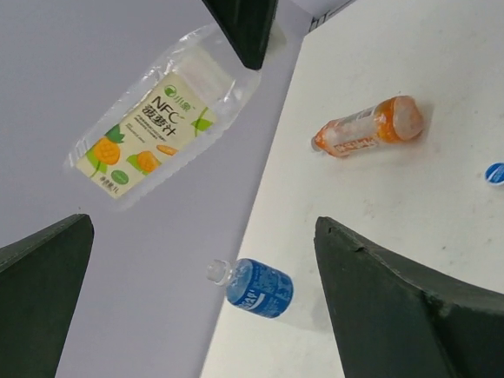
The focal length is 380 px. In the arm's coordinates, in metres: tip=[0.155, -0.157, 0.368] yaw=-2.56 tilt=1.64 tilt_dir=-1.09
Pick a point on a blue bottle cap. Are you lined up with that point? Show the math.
Blue bottle cap: pixel (500, 169)
Going straight down, the gripper lands: right of the image
Error right in the image ~ 0.043 m (as if seen from straight overhead; perspective puts the point's pixel left of the landing spot)
Error up in the image ~ 0.209 m
Image right, in the arm's axes = (cos(yaw), sin(yaw)) = (cos(-2.56), sin(-2.56)) = (-0.836, -0.549)
Image up, in the arm's axes = (-sin(yaw), cos(yaw)) = (0.549, -0.836)
Move = error right * image right + error up * image up = 0.043 * (-0.836, -0.549) + 0.209 * (0.549, -0.836) = (0.079, -0.198) m
New position = tip + move = (0.155, -0.157) + (0.079, -0.198) = (0.234, -0.355) m
Distance to move = sqrt(0.079**2 + (-0.198)**2) = 0.213 m
Lined up (within 0.02 m)? 0.213 >= 0.02, so no
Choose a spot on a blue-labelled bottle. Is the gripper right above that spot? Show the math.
Blue-labelled bottle: pixel (259, 287)
Going straight down, the gripper lands: right of the image
Error right in the image ~ -0.225 m
Error up in the image ~ 0.154 m
Image right, in the arm's axes = (cos(yaw), sin(yaw)) = (cos(-2.56), sin(-2.56)) = (-0.836, -0.549)
Image up, in the arm's axes = (-sin(yaw), cos(yaw)) = (0.549, -0.836)
Move = error right * image right + error up * image up = -0.225 * (-0.836, -0.549) + 0.154 * (0.549, -0.836) = (0.273, -0.005) m
New position = tip + move = (0.155, -0.157) + (0.273, -0.005) = (0.428, -0.162) m
Distance to move = sqrt(0.273**2 + (-0.005)**2) = 0.273 m
Lined up (within 0.02 m)? 0.273 >= 0.02, so no
